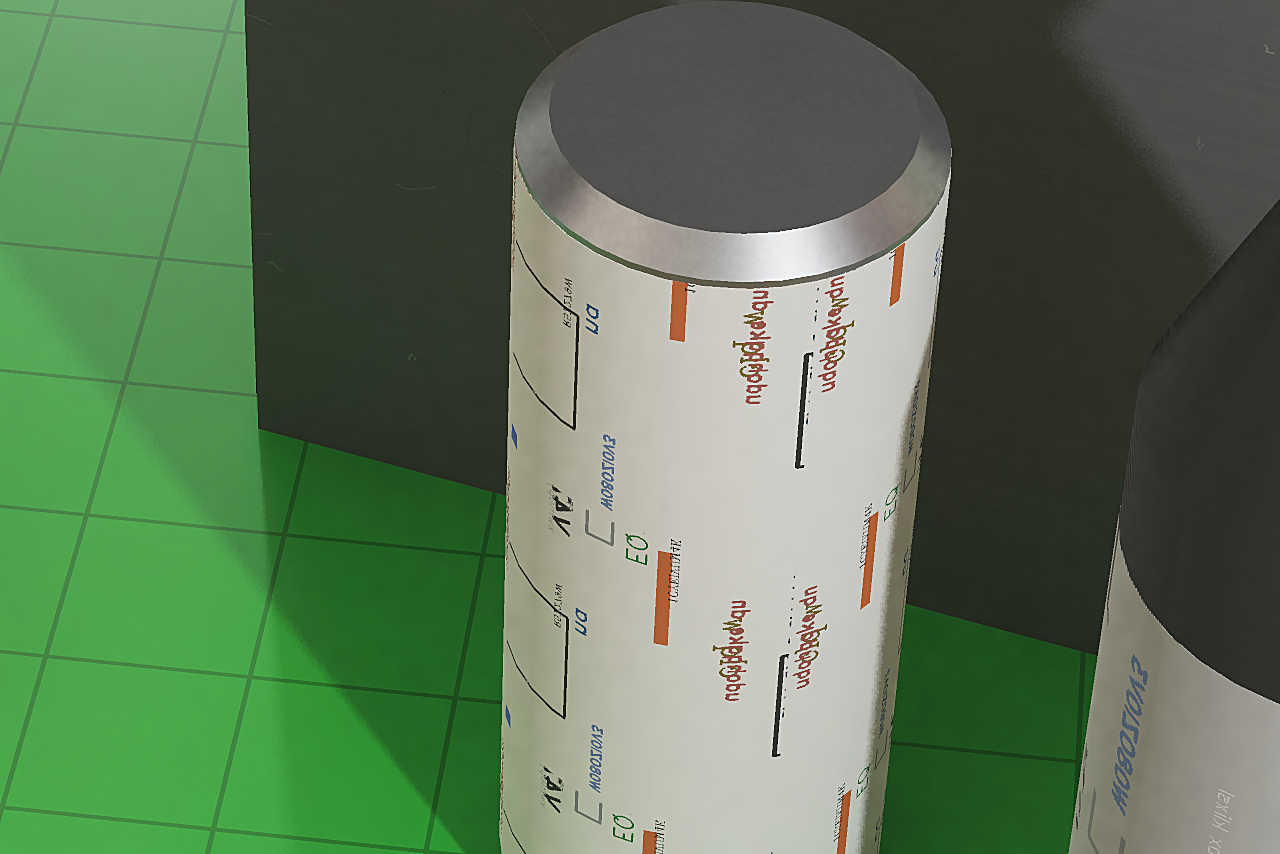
- depth to the can seen at [714, 432]: 54.1 cm.
- viewer distance to point [911, 135]: 53.9 cm.
- point [782, 500]-to-point [53, 821] depth gap: 8.3 cm.
- camera-to-point [595, 805] distance: 59.1 cm.
- farther from lens, point [500, 507] or point [1136, 735]: Point [500, 507].
